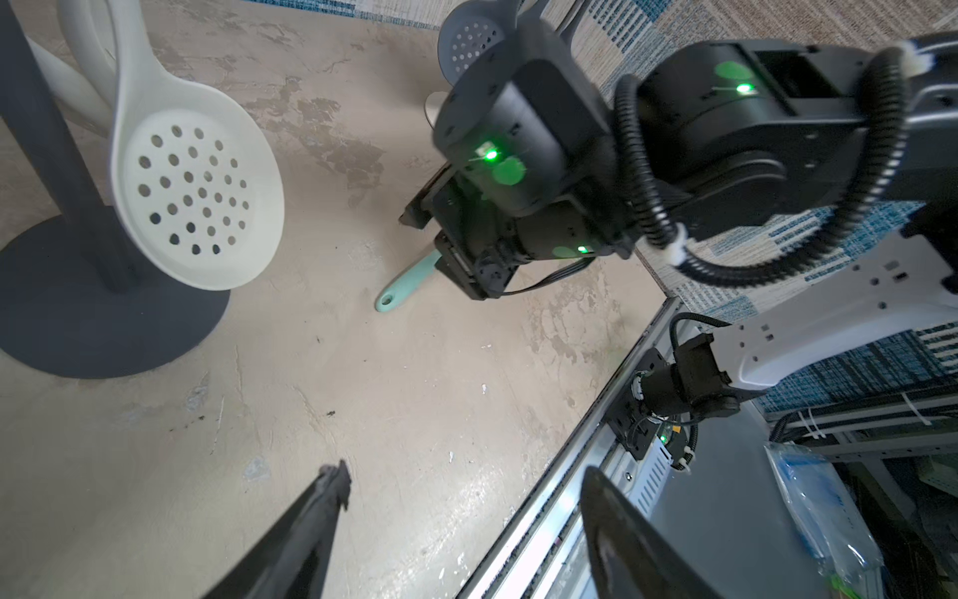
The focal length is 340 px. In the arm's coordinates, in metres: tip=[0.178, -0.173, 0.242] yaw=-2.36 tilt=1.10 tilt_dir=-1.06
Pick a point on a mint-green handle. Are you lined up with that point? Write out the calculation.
Mint-green handle: pixel (410, 279)
Where the gripper would land if lowered straight down: (328, 505)
Offset right in the picture ≈ 0.039 m
Offset up in the picture ≈ 0.195 m
Picture right, in the arm's axes = (cos(yaw), sin(yaw)) = (cos(-2.36), sin(-2.36)) = (-0.710, -0.704)
Picture up, in the arm's axes = (-sin(yaw), cos(yaw)) = (0.704, -0.710)
Move = offset right · picture right + offset up · picture up = 0.039 · (-0.710, -0.704) + 0.195 · (0.704, -0.710) = (0.110, -0.166) m
Target = tip + move = (0.178, -0.173) + (0.110, -0.166) = (0.288, -0.339) m
Length of the move = √(0.110² + (-0.166)²) = 0.199 m
Lined up (within 0.02 m)? 0.199 ≥ 0.02, so no
